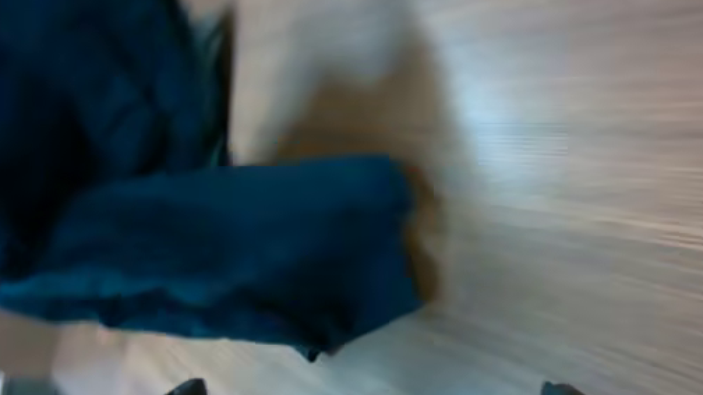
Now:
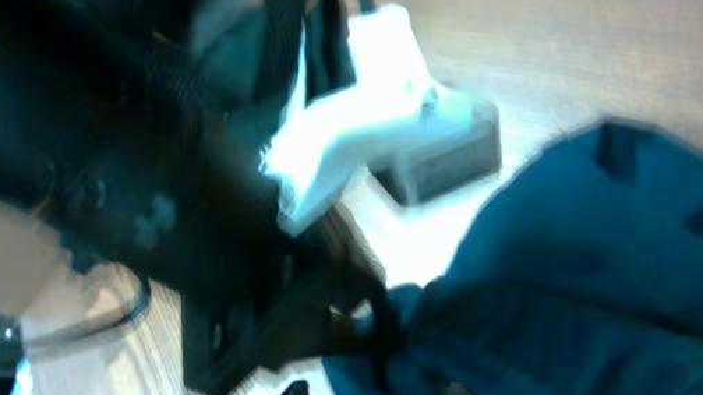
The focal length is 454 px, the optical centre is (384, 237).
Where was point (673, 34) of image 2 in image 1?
out of view
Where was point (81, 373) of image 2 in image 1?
[105, 384]
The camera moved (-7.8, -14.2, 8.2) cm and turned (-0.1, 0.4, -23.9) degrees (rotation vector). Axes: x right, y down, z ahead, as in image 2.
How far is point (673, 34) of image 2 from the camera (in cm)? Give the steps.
Same point in image 1: out of view, so can't triangulate
Depth ≈ 29.5 cm
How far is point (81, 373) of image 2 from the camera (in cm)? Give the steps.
Same point in image 1: (105, 384)
Lens distortion: small
Without the rotation = (105, 384) rotated by (0.1, -0.4, 23.9) degrees = (65, 257)
Disparity in y = 257 − 373 = -116 px
Pixels from centre = 257 − 237 = 20 px
Depth = (focal length × move down − pixels from centre × move ahead) / disparity = (454 × (-14.2) − 20 × 8.2) / (-116) = (-6446.8 − 164) / (-116) = -6610.8 / (-116) = 57.0 cm
